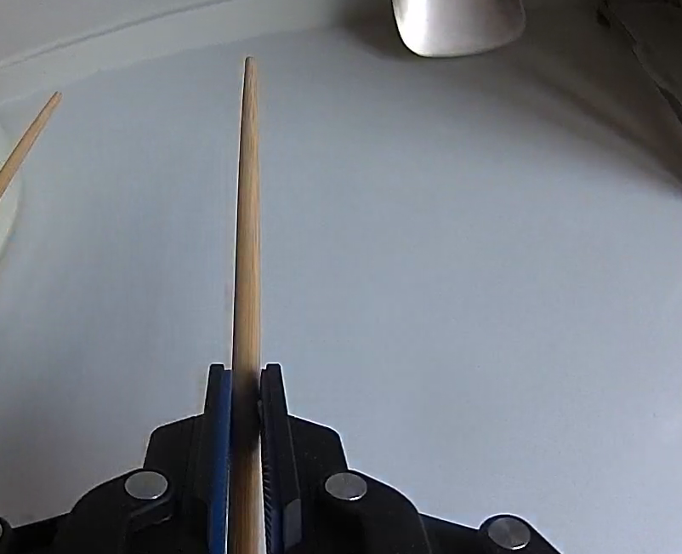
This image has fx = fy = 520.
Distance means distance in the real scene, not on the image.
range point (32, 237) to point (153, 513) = 32.7 centimetres
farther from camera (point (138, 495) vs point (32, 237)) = point (32, 237)
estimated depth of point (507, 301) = 24.7 centimetres
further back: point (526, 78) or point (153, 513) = point (526, 78)
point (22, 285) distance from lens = 30.3 centimetres
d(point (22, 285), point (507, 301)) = 29.8 centimetres
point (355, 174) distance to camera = 31.0 centimetres
